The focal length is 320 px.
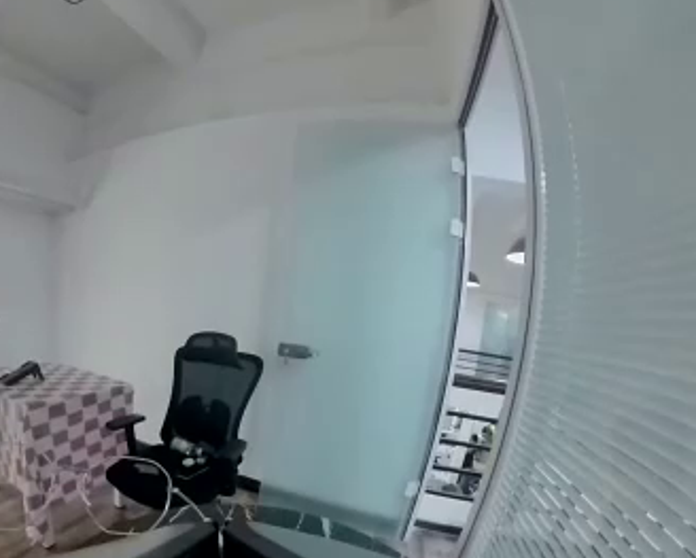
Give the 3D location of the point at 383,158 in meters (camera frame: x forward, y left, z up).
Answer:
(1.959, -0.219, 0.695)

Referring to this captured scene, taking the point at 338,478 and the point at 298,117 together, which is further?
the point at 298,117

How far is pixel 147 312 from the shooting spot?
6.434ft

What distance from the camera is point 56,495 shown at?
2.578 ft

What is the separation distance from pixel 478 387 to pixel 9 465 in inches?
104.16

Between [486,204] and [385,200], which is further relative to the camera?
[486,204]

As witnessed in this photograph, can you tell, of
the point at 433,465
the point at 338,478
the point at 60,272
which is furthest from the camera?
the point at 60,272

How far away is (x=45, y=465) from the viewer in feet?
2.517

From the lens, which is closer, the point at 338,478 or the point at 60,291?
the point at 338,478

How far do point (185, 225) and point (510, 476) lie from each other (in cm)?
216.5

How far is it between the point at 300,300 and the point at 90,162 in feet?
7.548

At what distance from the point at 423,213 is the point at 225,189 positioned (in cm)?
120.6

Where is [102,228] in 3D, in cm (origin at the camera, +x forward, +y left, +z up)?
(211.3, 188.7, 52.7)

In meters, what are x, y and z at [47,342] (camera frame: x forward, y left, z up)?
(2.012, 2.665, -0.435)

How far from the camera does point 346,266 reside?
1.881m

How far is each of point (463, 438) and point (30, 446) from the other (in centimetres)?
247.6

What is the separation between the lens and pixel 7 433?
73.4 centimetres

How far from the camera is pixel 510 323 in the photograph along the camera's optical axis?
3298 millimetres

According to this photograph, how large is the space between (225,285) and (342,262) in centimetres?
73.3

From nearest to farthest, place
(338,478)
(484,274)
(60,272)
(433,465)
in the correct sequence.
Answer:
(338,478), (433,465), (60,272), (484,274)

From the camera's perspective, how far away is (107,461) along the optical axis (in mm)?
1134

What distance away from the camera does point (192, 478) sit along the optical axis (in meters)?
1.106

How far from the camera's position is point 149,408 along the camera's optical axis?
6.044 ft
